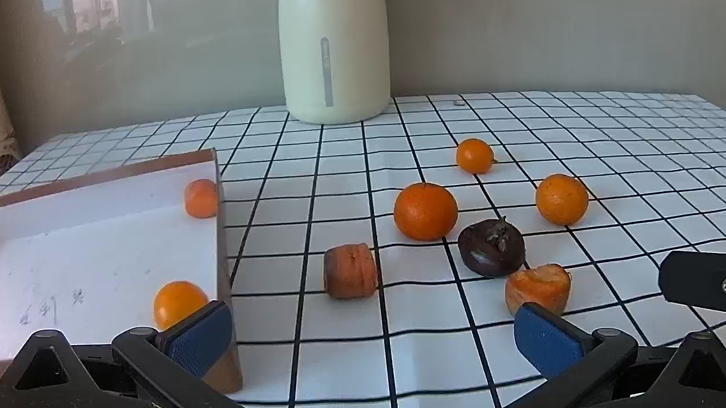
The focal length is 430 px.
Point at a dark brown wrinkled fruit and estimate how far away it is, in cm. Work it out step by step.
Position in the image: (491, 246)
Endpoints: (462, 258), (523, 238)
Size in pixels = √((523 - 462)² + (258 - 238)²) = 64 px
True size ≈ 3.9 cm
Depth = focal length · true size / size in pixels = 430 · 3.9 / 64 = 26.2 cm
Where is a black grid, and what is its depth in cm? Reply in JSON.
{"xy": [674, 171], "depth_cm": 36.3}
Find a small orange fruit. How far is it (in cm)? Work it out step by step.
Position in the image: (424, 207)
Endpoints: (394, 211), (457, 211)
Size in pixels = 457 - 394 = 63 px
True size ≈ 4.2 cm
Depth = focal length · true size / size in pixels = 430 · 4.2 / 63 = 28.7 cm
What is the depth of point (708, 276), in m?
0.115
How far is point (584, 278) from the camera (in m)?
0.244
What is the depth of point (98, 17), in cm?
51.2
